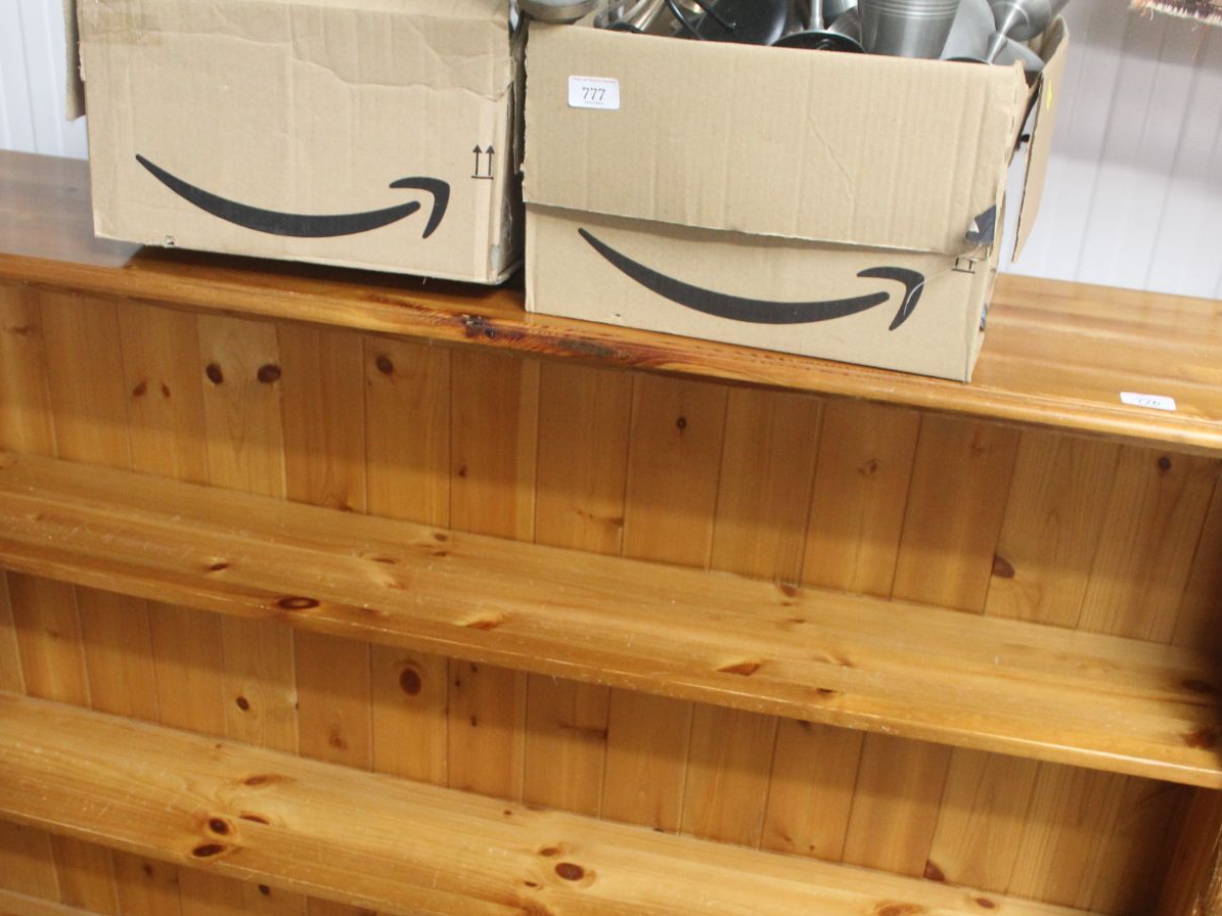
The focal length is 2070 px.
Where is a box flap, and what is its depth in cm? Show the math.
Location: (767, 140)
Opposite edges: (528, 121), (1010, 155)
Span in the image = √((1010 − 528)² + (155 − 121)²) = 483 px
Real span ≈ 37.7 cm
Depth = focal length × real span / span in the image = 2070 × 37.7 / 483 = 161.6 cm
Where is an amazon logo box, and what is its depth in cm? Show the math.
Location: (779, 191)
Opposite edges: (524, 175), (1034, 211)
Span in the image = √((1034 − 524)² + (211 − 175)²) = 511 px
Real span ≈ 40.4 cm
Depth = focal length × real span / span in the image = 2070 × 40.4 / 511 = 163.7 cm
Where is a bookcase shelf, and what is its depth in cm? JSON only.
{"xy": [581, 606], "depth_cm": 200.3}
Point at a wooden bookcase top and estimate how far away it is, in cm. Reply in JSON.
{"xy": [1016, 371], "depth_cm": 170.5}
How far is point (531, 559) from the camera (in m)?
2.08
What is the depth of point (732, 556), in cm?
205.5
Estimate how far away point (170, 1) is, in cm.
168.9
